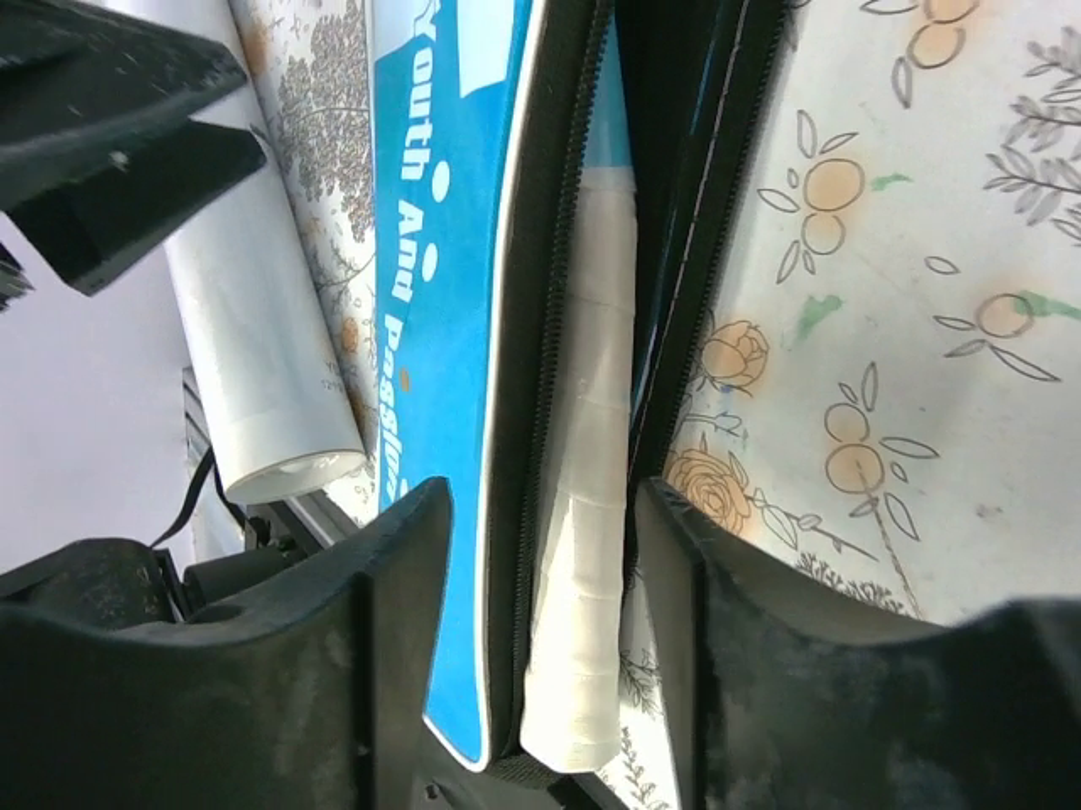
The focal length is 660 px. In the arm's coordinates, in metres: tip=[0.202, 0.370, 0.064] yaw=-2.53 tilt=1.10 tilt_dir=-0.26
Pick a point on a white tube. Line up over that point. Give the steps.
White tube: at (279, 417)
Spot straight below the gripper: (618, 482)
Gap right in the picture ≈ -0.185 m
Gap up in the picture ≈ 0.000 m
Picture right, in the arm's axes = (cos(yaw), sin(yaw)) = (cos(-2.53), sin(-2.53)) = (-0.819, -0.574)
Picture up, in the arm's axes = (-sin(yaw), cos(yaw)) = (0.574, -0.819)
Move = gap right * picture right + gap up * picture up = -0.185 * (-0.819, -0.574) + 0.000 * (0.574, -0.819) = (0.152, 0.106) m
New position = tip + move = (0.202, 0.370) + (0.152, 0.106) = (0.354, 0.476) m
Distance to move = sqrt(0.152^2 + 0.106^2) = 0.185 m
Lined up to begin with (within 0.02 m)? 0.185 >= 0.02, so no
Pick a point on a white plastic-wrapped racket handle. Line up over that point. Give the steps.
White plastic-wrapped racket handle: at (571, 675)
Spot straight below the gripper: (618, 482)
Gap right in the picture ≈ -0.013 m
Gap up in the picture ≈ -0.055 m
Picture right, in the arm's axes = (cos(yaw), sin(yaw)) = (cos(-2.53), sin(-2.53)) = (-0.819, -0.574)
Picture up, in the arm's axes = (-sin(yaw), cos(yaw)) = (0.574, -0.819)
Move = gap right * picture right + gap up * picture up = -0.013 * (-0.819, -0.574) + (-0.055) * (0.574, -0.819) = (-0.021, 0.053) m
New position = tip + move = (0.202, 0.370) + (-0.021, 0.053) = (0.181, 0.423) m
Distance to move = sqrt((-0.021)^2 + 0.053^2) = 0.057 m
Lined up to begin with (within 0.02 m)? 0.057 >= 0.02, so no
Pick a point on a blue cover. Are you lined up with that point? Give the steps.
Blue cover: at (441, 139)
Spot straight below the gripper: (618, 482)
Gap right in the picture ≈ -0.062 m
Gap up in the picture ≈ 0.094 m
Picture right, in the arm's axes = (cos(yaw), sin(yaw)) = (cos(-2.53), sin(-2.53)) = (-0.819, -0.574)
Picture up, in the arm's axes = (-sin(yaw), cos(yaw)) = (0.574, -0.819)
Move = gap right * picture right + gap up * picture up = -0.062 * (-0.819, -0.574) + 0.094 * (0.574, -0.819) = (0.105, -0.041) m
New position = tip + move = (0.202, 0.370) + (0.105, -0.041) = (0.307, 0.329) m
Distance to move = sqrt(0.105^2 + (-0.041)^2) = 0.113 m
Lined up (within 0.02 m)? 0.113 >= 0.02, so no
